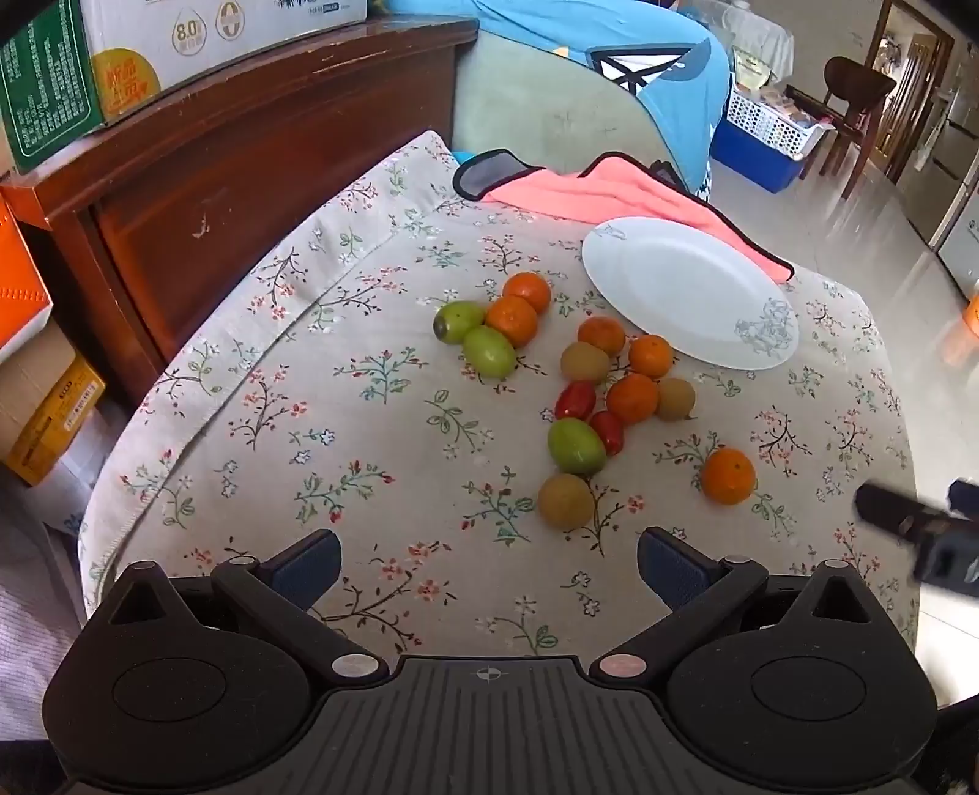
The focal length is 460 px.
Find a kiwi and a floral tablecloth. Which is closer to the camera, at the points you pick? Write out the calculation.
Kiwi: at (566, 500), depth: about 22.1 cm
Floral tablecloth: at (368, 428), depth: about 25.7 cm
Compare the depths: 22.1 < 25.7
Answer: kiwi
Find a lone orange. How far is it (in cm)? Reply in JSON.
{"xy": [727, 476], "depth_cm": 23.4}
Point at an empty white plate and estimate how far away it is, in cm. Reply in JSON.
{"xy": [686, 291], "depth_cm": 35.9}
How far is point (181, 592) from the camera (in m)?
0.08
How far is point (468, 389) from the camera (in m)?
0.28
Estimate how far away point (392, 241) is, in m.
0.37
